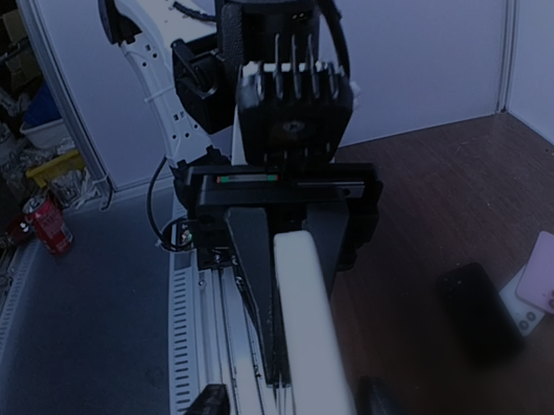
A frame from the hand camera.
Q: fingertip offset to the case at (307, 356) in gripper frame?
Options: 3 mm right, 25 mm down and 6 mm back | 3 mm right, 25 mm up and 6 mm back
3 mm right, 25 mm up and 6 mm back

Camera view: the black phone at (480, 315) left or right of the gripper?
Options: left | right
right

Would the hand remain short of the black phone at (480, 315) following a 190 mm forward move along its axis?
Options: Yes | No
Yes

